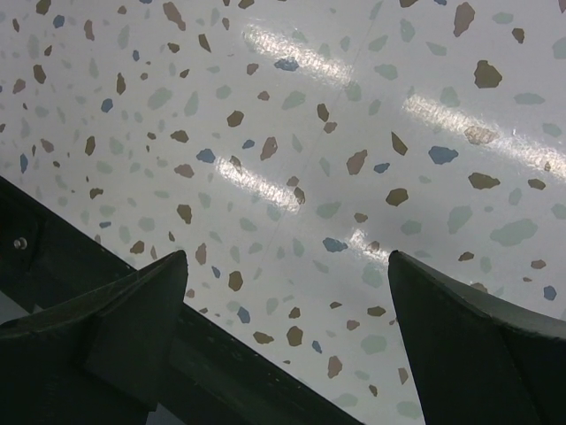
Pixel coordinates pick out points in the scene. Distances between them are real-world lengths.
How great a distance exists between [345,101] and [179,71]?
0.150m

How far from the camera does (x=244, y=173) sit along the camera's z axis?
29.4 cm

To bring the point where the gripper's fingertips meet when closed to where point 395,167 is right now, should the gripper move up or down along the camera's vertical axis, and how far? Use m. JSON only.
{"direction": "up", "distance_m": 0.054}

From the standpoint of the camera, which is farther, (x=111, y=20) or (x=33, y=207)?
(x=33, y=207)

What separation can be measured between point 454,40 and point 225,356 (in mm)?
313

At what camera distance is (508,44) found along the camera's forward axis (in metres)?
0.219

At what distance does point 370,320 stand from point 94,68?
345mm

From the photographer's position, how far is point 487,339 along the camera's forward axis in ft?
0.247

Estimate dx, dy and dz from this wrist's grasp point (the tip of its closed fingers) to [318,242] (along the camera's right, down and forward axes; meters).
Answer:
(0.024, 0.001, 0.130)

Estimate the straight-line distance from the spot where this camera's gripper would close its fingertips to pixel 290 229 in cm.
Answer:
13.7

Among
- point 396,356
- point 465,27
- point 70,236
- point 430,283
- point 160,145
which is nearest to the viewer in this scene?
point 430,283

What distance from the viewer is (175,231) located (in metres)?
0.326

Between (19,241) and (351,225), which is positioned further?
(19,241)

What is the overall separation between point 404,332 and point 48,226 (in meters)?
0.399

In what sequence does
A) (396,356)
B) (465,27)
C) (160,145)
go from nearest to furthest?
1. (465,27)
2. (396,356)
3. (160,145)

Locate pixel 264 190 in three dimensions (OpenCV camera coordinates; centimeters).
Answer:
(-2.1, -2.3, 29.0)

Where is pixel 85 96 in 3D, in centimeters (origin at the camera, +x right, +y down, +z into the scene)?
(-20.3, -12.0, 34.1)

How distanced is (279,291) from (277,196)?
0.267 ft

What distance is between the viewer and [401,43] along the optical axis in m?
0.240

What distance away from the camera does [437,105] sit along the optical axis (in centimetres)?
23.8

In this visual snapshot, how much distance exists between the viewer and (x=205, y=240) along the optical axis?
1.035 feet

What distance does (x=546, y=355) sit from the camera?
2.29 inches

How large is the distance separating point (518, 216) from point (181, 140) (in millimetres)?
271

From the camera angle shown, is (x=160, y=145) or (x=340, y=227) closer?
(x=340, y=227)

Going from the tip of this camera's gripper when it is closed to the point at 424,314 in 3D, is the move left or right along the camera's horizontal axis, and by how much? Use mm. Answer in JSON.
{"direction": "right", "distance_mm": 44}

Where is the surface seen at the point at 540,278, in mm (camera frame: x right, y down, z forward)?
(168, 40, 230)

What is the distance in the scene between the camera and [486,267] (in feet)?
0.790
